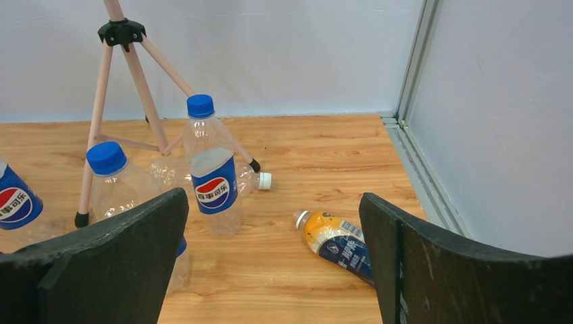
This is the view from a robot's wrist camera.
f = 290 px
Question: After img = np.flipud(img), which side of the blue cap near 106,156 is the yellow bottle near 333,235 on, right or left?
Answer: right

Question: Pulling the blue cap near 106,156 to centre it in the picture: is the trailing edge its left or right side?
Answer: left

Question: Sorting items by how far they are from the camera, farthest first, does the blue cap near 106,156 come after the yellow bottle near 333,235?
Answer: yes

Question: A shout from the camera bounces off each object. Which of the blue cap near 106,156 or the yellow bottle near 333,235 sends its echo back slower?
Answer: the yellow bottle

